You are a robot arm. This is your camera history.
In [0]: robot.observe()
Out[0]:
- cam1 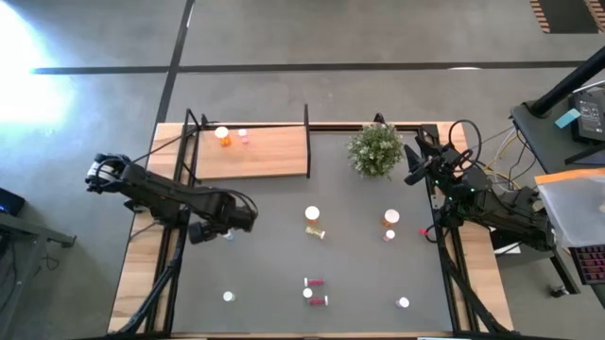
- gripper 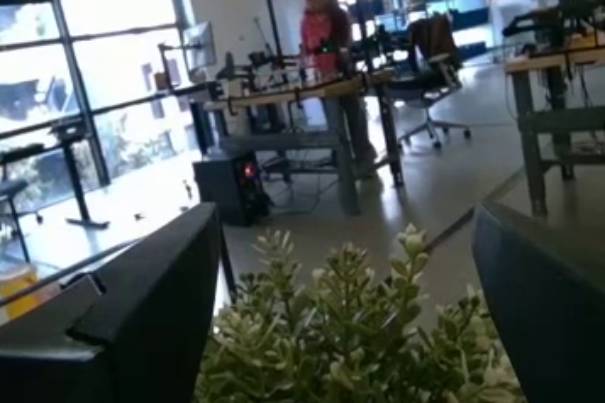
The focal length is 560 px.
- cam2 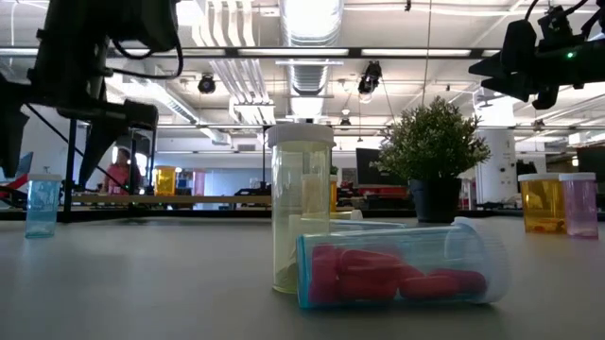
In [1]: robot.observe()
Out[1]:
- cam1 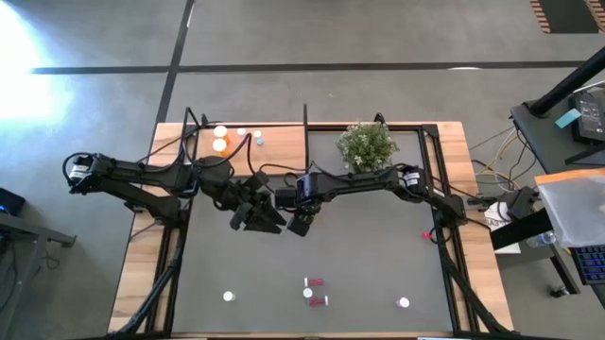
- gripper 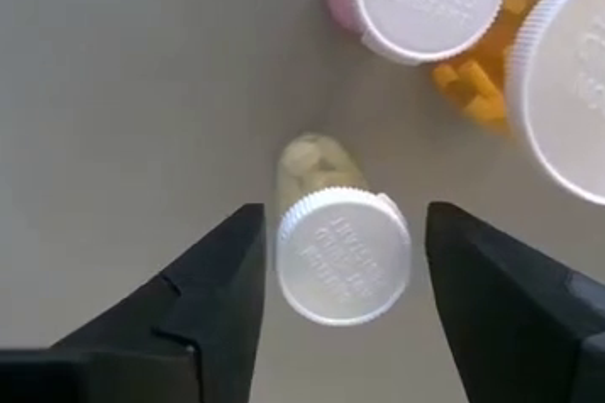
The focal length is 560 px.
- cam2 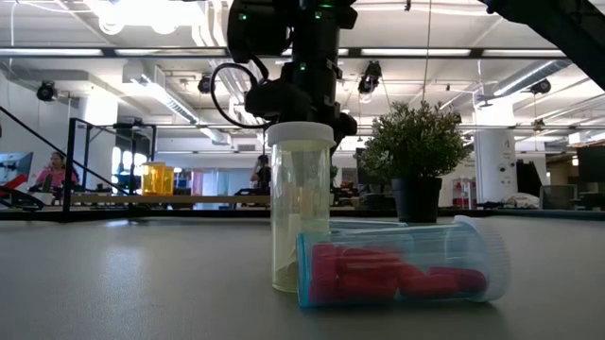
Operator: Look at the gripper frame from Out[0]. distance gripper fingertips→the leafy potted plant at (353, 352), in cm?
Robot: about 8.1 centimetres
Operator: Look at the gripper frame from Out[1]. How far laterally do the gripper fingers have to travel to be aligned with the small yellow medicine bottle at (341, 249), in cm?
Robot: 0.5 centimetres to the left
